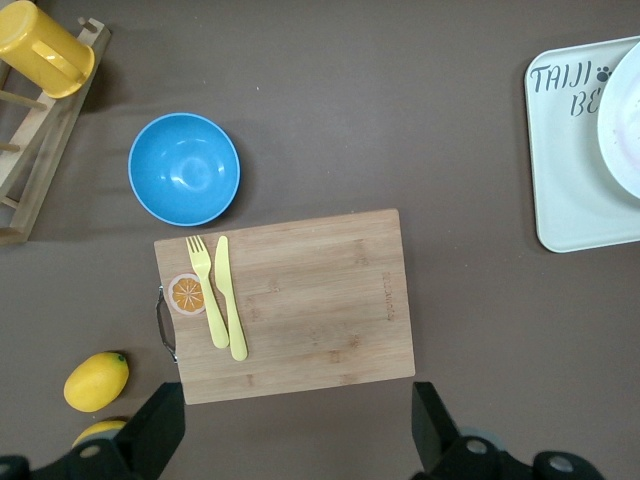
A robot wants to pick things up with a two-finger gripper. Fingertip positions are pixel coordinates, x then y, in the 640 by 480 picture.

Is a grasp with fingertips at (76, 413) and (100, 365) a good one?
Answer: No

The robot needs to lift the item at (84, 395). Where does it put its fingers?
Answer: [[80, 355], [123, 400]]

